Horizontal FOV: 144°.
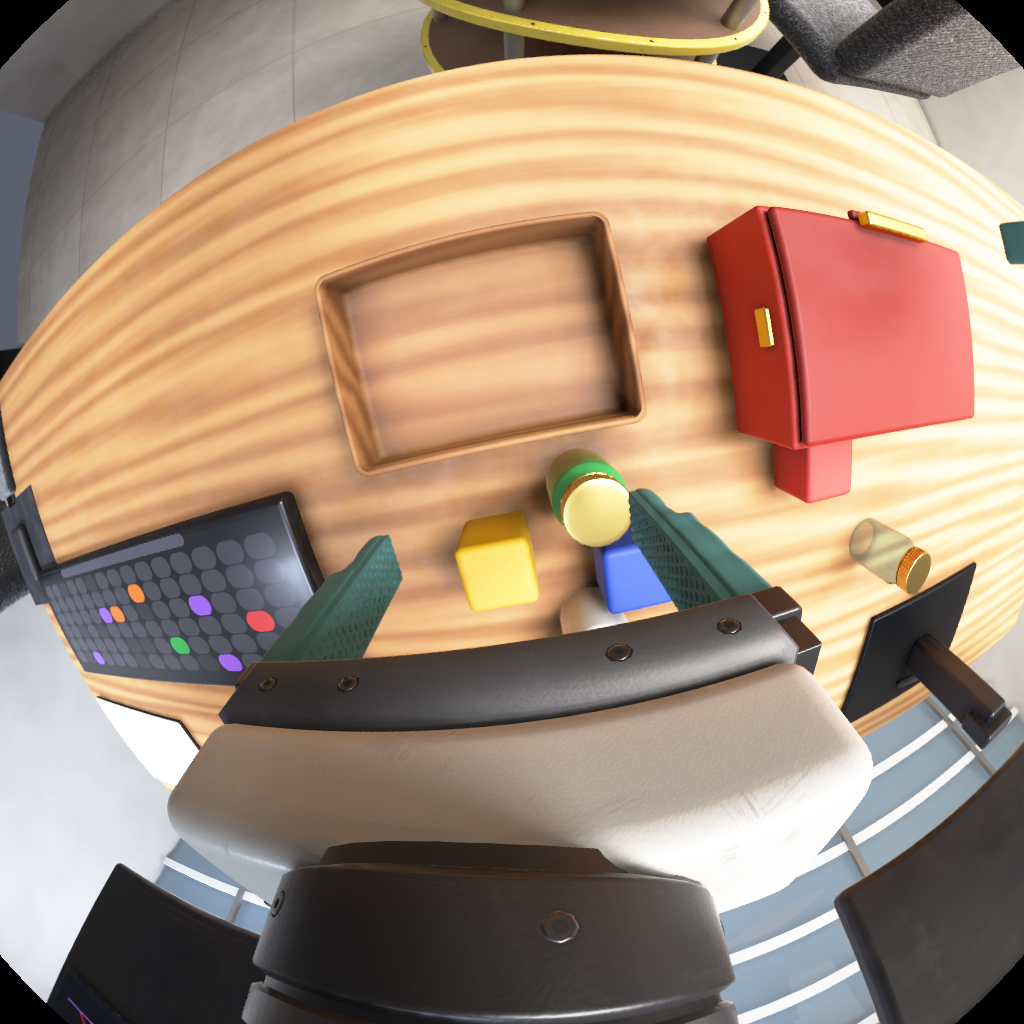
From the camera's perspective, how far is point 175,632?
0.381 meters

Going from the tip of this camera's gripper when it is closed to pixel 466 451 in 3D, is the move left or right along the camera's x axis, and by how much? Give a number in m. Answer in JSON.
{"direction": "left", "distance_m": 0.032}

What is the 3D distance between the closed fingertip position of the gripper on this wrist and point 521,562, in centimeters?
11.0

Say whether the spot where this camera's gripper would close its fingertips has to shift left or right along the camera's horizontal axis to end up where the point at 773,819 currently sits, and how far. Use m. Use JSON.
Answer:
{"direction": "right", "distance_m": 0.030}

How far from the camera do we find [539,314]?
0.296 m

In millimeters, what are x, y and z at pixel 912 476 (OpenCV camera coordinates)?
(503, -45, 335)

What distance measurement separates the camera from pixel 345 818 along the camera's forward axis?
40 mm

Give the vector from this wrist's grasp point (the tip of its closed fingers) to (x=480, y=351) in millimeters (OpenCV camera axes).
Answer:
(-24, -139, 120)

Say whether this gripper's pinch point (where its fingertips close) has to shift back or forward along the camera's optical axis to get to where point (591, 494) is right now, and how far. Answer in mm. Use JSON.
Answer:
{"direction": "forward", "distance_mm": 69}

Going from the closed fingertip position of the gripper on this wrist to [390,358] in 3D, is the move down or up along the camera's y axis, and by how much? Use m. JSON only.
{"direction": "up", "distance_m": 0.137}

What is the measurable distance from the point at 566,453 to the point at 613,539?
0.298 ft

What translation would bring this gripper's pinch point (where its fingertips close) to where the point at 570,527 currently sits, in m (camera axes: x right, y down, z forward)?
(0.038, -0.002, 0.076)

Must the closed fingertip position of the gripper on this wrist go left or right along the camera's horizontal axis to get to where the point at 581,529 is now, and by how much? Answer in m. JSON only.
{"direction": "right", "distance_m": 0.046}

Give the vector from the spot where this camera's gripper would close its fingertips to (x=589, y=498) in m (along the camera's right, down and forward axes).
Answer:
(0.050, -0.020, 0.070)

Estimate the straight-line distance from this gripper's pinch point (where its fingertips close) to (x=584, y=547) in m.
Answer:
0.192

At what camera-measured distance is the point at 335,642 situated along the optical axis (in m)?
0.118

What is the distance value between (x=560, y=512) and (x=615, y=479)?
43 millimetres

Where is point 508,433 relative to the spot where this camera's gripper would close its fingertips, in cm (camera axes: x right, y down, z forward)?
(-0.2, -7.3, 13.1)

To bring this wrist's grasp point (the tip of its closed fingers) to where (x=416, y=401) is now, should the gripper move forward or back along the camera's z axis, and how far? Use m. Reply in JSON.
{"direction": "forward", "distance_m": 0.133}
